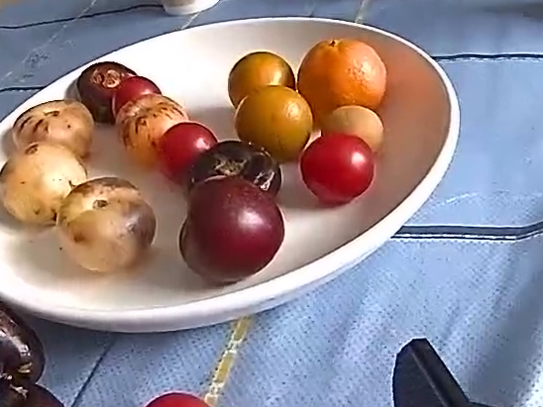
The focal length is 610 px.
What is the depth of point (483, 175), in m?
0.26
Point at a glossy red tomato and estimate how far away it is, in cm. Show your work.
Pixel: (183, 141)
Opposite edges: (161, 169), (202, 125)
Size in the image = √((202 - 161)² + (169 - 125)²) = 60 px
Physical size ≈ 2.9 cm
Distance = focal length · physical size / size in the image = 610 · 2.9 / 60 = 29.5 cm
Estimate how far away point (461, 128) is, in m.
0.30
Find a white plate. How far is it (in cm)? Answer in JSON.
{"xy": [420, 132], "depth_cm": 26.7}
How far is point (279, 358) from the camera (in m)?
0.21
